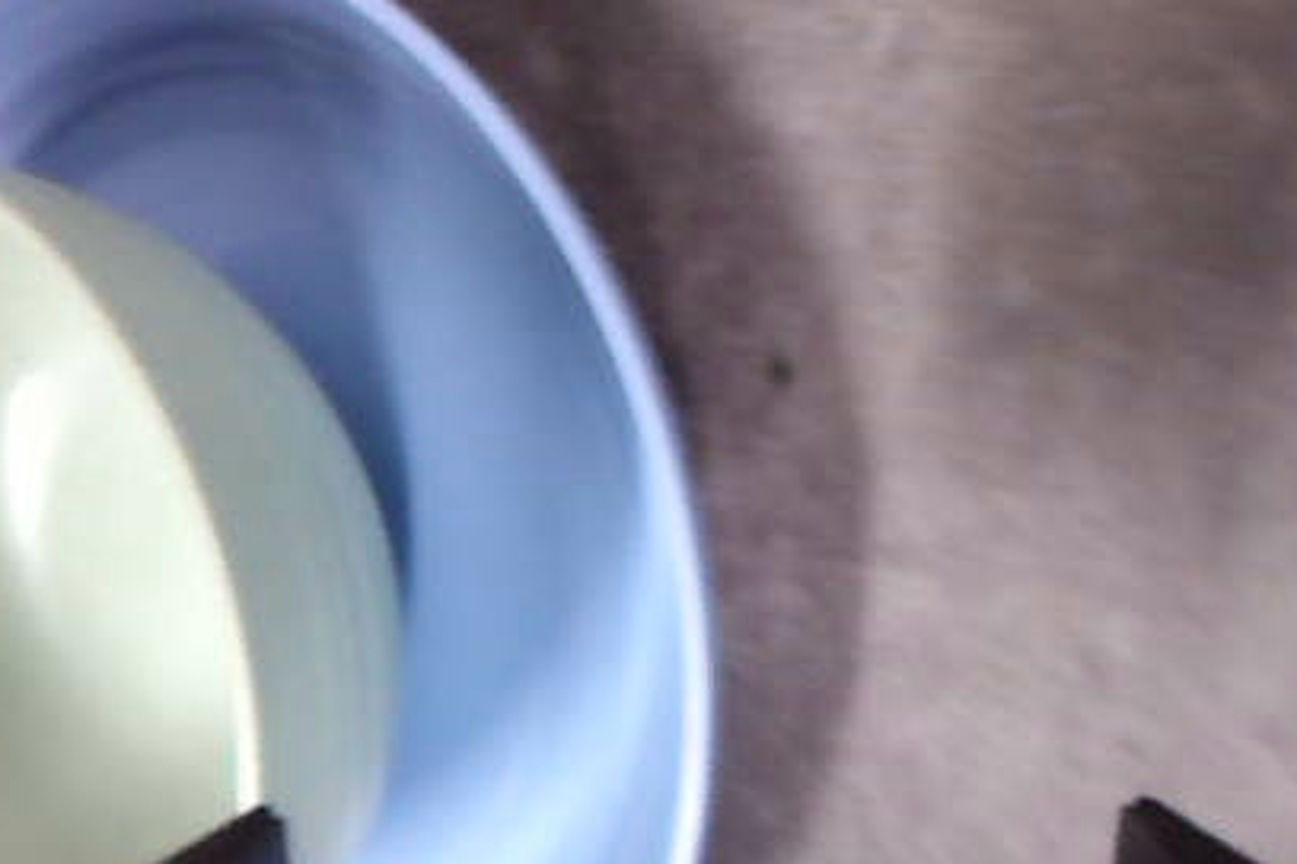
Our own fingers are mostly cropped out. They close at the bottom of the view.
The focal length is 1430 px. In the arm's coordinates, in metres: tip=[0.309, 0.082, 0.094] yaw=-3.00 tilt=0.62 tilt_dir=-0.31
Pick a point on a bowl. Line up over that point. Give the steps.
Bowl: at (30, 588)
Where the gripper would land: (1012, 681)
Error right in the picture ≈ -0.176 m
Error up in the picture ≈ -0.003 m
Picture right, in the arm's axes = (cos(yaw), sin(yaw)) = (cos(-3.00), sin(-3.00)) = (-0.990, -0.141)
Picture up, in the arm's axes = (-sin(yaw), cos(yaw)) = (0.141, -0.990)
Move = error right · picture right + error up · picture up = -0.176 · (-0.990, -0.141) + (-0.003) · (0.141, -0.990) = (0.174, 0.028) m
New position = tip + move = (0.309, 0.082) + (0.174, 0.028) = (0.483, 0.110) m
Length of the move = √(0.174² + 0.028²) = 0.176 m
Already lined up (within 0.02 m)? 0.176 ≥ 0.02, so no
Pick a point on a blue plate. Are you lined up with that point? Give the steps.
Blue plate: at (173, 62)
Where the gripper would land: (1012, 681)
Error right in the picture ≈ -0.133 m
Error up in the picture ≈ 0.086 m
Picture right, in the arm's axes = (cos(yaw), sin(yaw)) = (cos(-3.00), sin(-3.00)) = (-0.990, -0.141)
Picture up, in the arm's axes = (-sin(yaw), cos(yaw)) = (0.141, -0.990)
Move = error right · picture right + error up · picture up = -0.133 · (-0.990, -0.141) + 0.086 · (0.141, -0.990) = (0.144, -0.066) m
New position = tip + move = (0.309, 0.082) + (0.144, -0.066) = (0.453, 0.016) m
Length of the move = √(0.144² + (-0.066)²) = 0.158 m
Lined up (within 0.02 m)? 0.158 ≥ 0.02, so no
